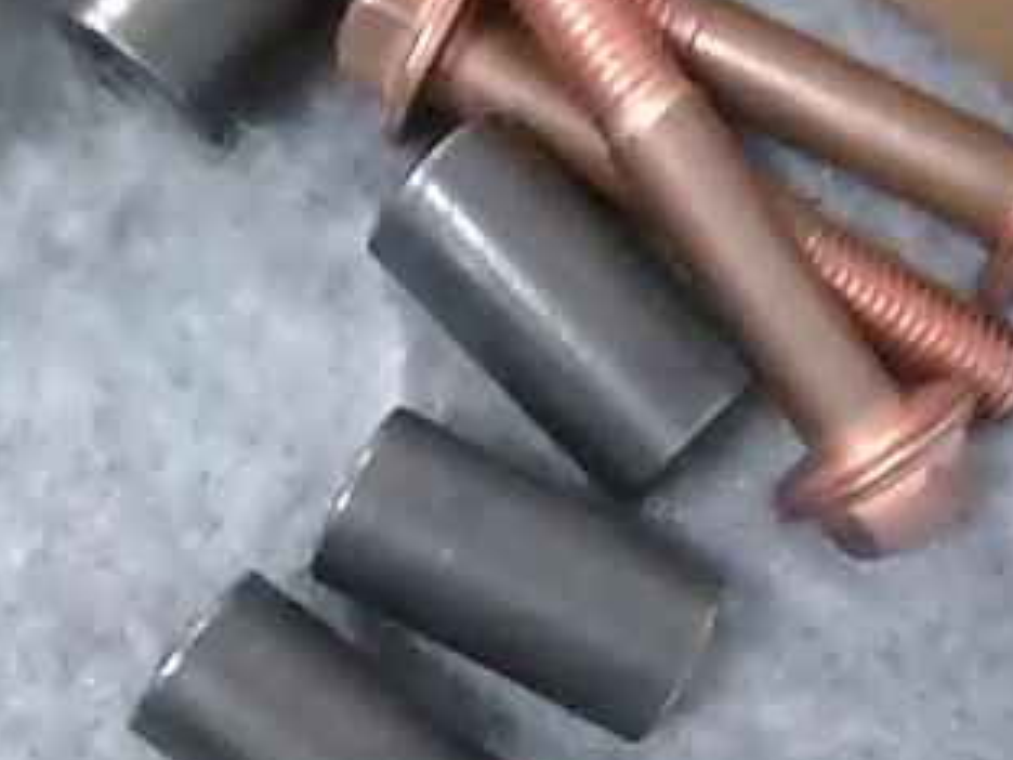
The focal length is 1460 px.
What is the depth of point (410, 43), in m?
0.14
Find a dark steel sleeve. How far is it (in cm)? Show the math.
Pixel: (537, 582)
Edge pixels: (349, 485), (696, 662)
Span in the image = √((696 - 349)² + (662 - 485)²) = 390 px
Real span ≈ 3.5 cm
Depth = focal length · real span / span in the image = 1460 · 3.5 / 390 = 13.1 cm
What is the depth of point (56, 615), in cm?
14.1
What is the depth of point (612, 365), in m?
0.13
